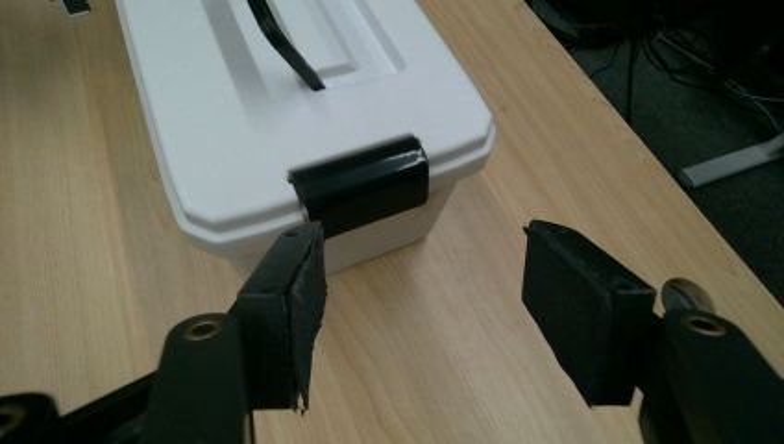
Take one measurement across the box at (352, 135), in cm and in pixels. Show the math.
Real size ≈ 18.4 cm
Opposite edges: (150, 135), (494, 135)
Apparent size = 494 - 150 = 344 px
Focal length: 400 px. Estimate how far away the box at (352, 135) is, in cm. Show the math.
Distance from the camera = focal length · real size / apparent size = 400 · 18.4 / 344 = 21.4 cm
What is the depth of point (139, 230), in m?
0.324
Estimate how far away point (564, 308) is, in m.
0.083
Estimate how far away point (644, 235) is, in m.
0.372
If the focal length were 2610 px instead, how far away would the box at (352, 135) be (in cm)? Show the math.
Distance from the camera = focal length · real size / apparent size = 2610 · 18.4 / 344 = 139.6 cm
